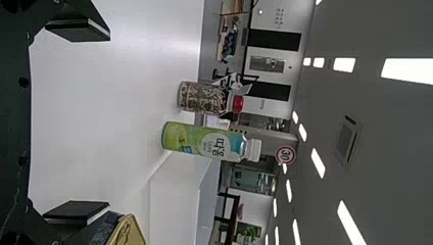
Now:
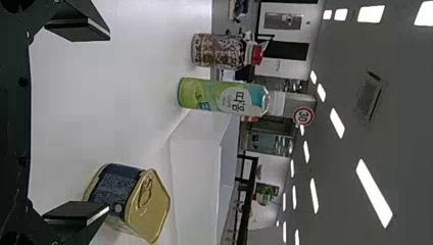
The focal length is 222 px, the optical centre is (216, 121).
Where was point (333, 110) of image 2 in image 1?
[314, 150]
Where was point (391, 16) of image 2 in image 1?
[362, 68]
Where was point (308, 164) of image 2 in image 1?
[291, 204]
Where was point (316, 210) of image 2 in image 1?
out of view
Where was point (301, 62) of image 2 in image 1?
[284, 103]
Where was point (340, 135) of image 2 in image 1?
[321, 175]
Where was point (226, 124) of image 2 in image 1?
[206, 167]
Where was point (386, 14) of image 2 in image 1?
[357, 66]
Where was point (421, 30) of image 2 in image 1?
[387, 82]
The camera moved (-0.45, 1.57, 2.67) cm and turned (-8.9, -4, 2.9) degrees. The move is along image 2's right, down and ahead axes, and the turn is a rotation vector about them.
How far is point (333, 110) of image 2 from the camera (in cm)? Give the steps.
Match in image 1: (314, 150)
Lens distortion: small
With the camera's turn undone = (314, 150) rotated by (8.9, 4, -2.9) degrees = (333, 110)
Shift in x = 333 − 333 = 0 px, too small to triangulate
Depth ≈ 593.5 cm
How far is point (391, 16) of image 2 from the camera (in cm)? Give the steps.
Match in image 1: (362, 68)
Lens distortion: small
With the camera's turn undone = (362, 68) rotated by (8.9, 4, -2.9) degrees = (390, 17)
Shift in x = 390 − 391 = -1 px, too small to triangulate
Depth ≈ 374.7 cm
